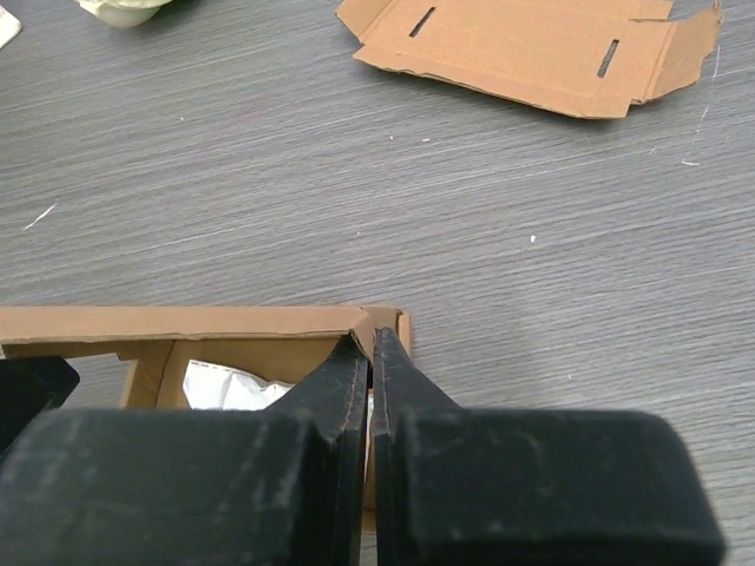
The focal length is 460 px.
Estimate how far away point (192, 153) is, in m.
0.305
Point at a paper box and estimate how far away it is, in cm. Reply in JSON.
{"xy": [575, 58], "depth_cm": 28.4}
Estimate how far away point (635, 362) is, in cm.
20.3
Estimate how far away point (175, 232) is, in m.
0.277
